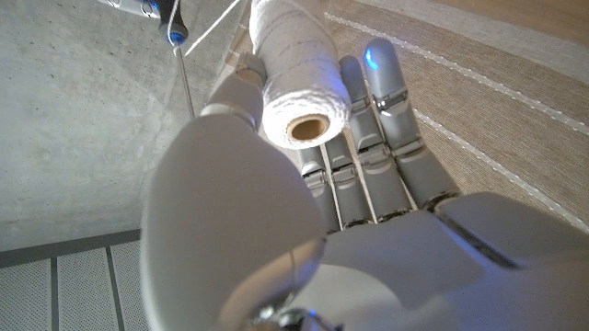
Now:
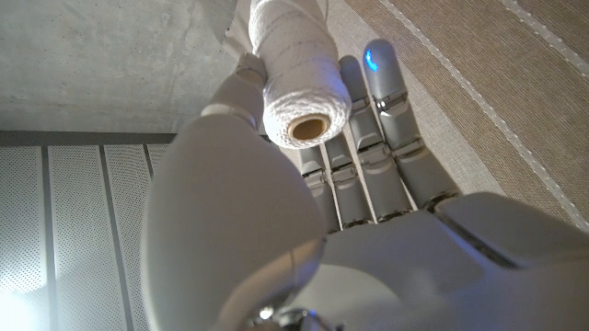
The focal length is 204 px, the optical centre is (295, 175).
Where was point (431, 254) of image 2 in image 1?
on the gripper
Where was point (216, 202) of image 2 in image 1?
on the gripper
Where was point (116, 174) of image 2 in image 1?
[69, 288]
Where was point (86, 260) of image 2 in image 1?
out of view
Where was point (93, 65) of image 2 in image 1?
[58, 177]
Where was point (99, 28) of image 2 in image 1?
[70, 143]
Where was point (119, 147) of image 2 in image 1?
[76, 255]
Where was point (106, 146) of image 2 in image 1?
[60, 257]
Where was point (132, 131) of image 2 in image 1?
[94, 234]
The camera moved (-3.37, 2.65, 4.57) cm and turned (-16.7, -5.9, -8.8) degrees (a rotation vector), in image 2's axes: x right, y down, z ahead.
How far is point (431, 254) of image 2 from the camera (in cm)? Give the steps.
In image 1: it moves with the camera, so can't triangulate
Estimated depth: about 5.7 cm
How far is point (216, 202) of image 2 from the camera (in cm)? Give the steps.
In image 1: it moves with the camera, so can't triangulate
Estimated depth: about 5.1 cm
